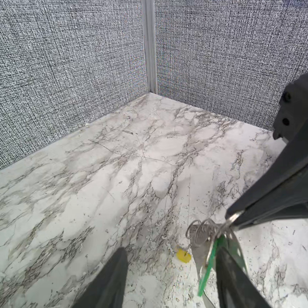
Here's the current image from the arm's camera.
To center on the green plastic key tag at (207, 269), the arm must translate right.
